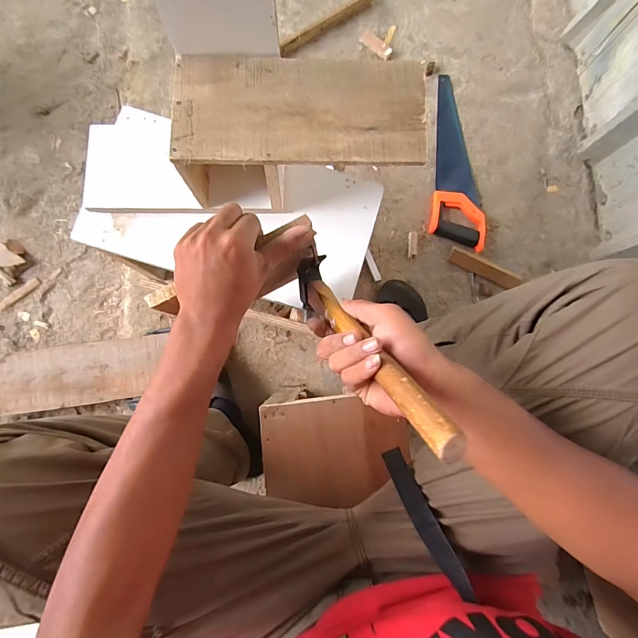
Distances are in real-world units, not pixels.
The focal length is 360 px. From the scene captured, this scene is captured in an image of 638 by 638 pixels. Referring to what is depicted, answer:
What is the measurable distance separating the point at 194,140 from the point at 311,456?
17.69 inches

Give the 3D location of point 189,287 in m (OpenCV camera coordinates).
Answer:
(-0.114, -0.028, 0.322)

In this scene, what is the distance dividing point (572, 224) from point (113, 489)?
974 mm

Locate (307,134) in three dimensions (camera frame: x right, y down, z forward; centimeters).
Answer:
(-1.3, -20.7, 40.8)

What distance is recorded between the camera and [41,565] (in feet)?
0.99

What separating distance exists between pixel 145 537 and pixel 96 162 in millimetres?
514

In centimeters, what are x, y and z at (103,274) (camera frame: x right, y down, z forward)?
(-47.7, -9.8, 80.5)

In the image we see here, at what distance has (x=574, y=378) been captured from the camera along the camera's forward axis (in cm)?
34.8

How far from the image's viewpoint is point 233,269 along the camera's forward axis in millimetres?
309

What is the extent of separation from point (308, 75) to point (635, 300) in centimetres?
41.1

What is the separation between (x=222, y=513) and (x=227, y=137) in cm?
41.2

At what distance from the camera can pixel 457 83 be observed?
0.87 meters

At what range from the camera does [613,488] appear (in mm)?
270

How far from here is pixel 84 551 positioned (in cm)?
26.2

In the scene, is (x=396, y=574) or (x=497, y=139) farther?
(x=497, y=139)

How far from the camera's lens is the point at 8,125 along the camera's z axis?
2.715 feet

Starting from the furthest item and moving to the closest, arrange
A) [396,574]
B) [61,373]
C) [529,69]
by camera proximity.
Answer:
[529,69], [61,373], [396,574]

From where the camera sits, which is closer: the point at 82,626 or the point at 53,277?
the point at 82,626

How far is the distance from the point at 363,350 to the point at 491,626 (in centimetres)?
22.3

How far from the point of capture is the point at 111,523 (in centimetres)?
26.7

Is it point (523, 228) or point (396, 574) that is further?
point (523, 228)

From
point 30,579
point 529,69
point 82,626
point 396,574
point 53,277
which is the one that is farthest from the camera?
point 529,69

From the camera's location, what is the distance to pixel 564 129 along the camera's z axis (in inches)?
33.52
